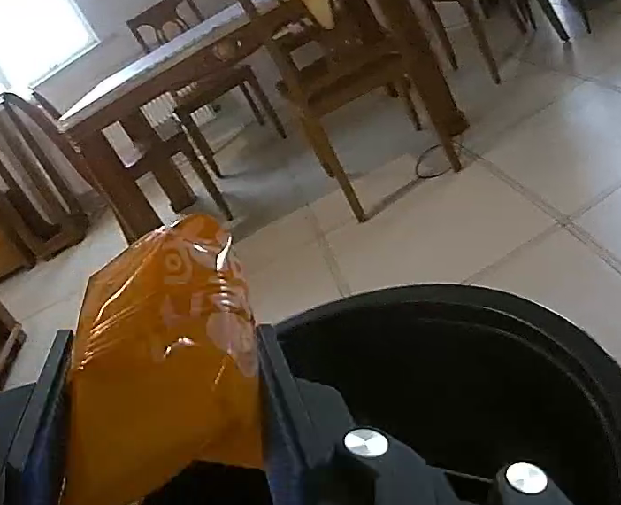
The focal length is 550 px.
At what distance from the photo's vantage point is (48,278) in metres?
2.769

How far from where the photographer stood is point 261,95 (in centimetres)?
274.7

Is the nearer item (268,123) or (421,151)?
(421,151)

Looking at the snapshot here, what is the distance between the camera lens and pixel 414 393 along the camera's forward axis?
0.267 m

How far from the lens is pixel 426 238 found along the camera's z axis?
5.121 ft

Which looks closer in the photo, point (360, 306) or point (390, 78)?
point (360, 306)

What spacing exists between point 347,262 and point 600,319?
80.2 cm

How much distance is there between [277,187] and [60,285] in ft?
4.084

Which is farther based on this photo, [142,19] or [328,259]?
[142,19]

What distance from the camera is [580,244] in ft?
4.050

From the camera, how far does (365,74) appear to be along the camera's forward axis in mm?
1660

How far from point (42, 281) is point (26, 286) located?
12.8 cm

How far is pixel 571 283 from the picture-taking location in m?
1.160

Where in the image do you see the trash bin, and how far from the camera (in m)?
(612, 399), 0.178 m

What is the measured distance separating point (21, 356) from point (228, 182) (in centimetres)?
128.6

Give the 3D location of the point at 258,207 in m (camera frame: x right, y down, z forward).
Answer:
(-0.214, -0.185, 2.258)

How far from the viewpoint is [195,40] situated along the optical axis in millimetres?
1819

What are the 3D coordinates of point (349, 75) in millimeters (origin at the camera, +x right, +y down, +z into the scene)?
(140, -547, 1667)
